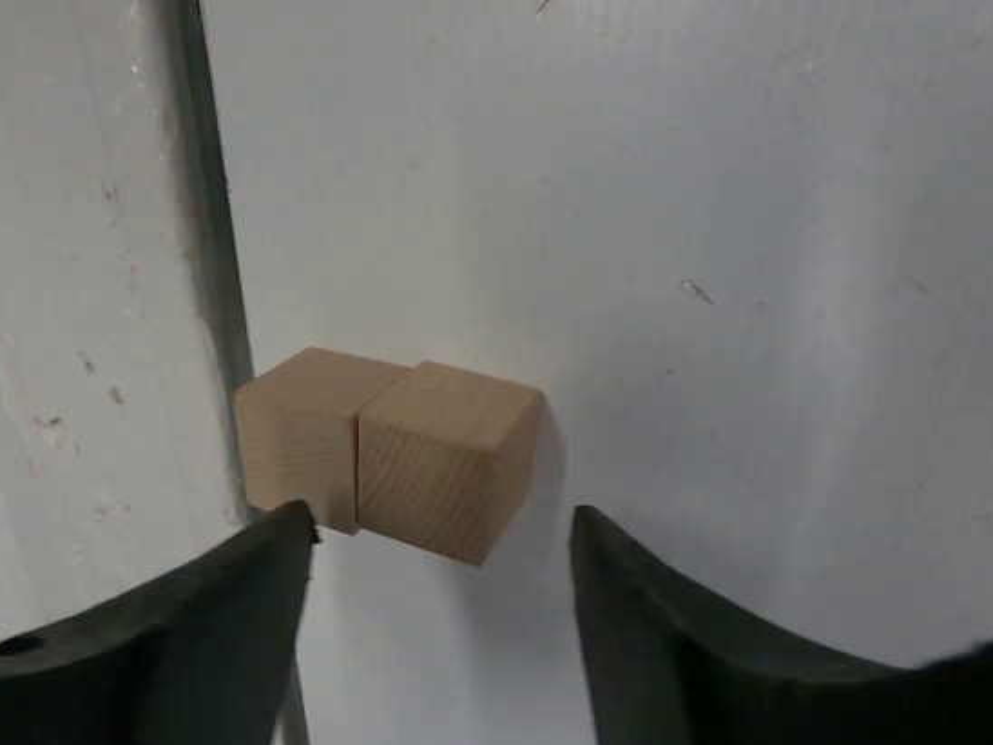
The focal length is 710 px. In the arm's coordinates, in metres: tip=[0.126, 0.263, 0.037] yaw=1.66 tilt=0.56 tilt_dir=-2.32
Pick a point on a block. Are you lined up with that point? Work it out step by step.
Block: at (452, 434)
Where the gripper would land: (438, 519)
Offset right in the image ≈ 0.003 m
Offset up in the image ≈ 0.021 m
Image right, in the arm's axes = (cos(yaw), sin(yaw)) = (cos(1.66), sin(1.66)) = (-0.089, 0.996)
Image up, in the arm's axes = (-sin(yaw), cos(yaw)) = (-0.996, -0.089)
Move = offset right × image right + offset up × image up = 0.003 × (-0.089, 0.996) + 0.021 × (-0.996, -0.089) = (-0.021, 0.001) m
Target = tip + move = (0.126, 0.263) + (-0.021, 0.001) = (0.105, 0.264) m
Length of the move = √((-0.021)² + 0.001²) = 0.021 m
Lined up (within 0.02 m)? 0.021 ≥ 0.02, so no
